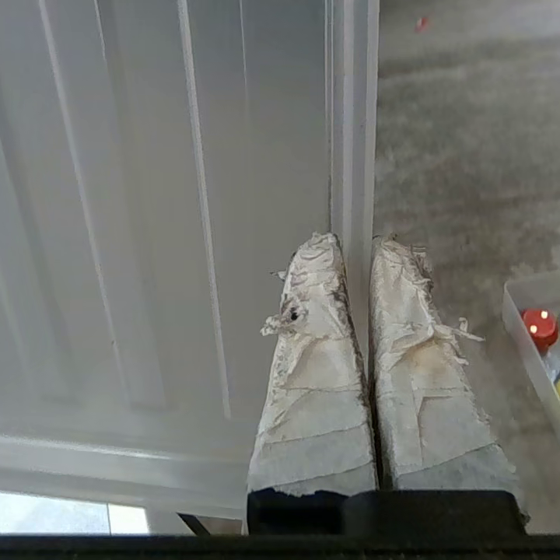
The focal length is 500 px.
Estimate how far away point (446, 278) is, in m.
0.83
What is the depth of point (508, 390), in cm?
72.0
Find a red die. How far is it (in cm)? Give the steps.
Position in the image: (539, 320)
Endpoints: (533, 309), (552, 344)
Apparent span = sqrt((552 - 533)^2 + (344 - 309)^2) = 40 px
Actual span ≈ 5.5 cm
Distance from the camera = focal length * actual span / apparent span = 500 * 5.5 / 40 = 68.8 cm
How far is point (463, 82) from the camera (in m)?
1.10
